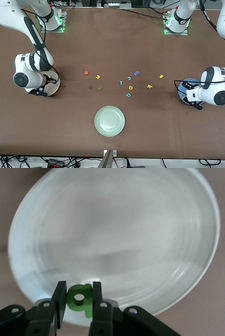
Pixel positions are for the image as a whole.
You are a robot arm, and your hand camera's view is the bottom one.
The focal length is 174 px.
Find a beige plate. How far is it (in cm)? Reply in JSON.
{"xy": [126, 210], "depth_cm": 16.9}
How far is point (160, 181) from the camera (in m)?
0.155
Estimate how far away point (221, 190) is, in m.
0.171
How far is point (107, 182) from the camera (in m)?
0.154
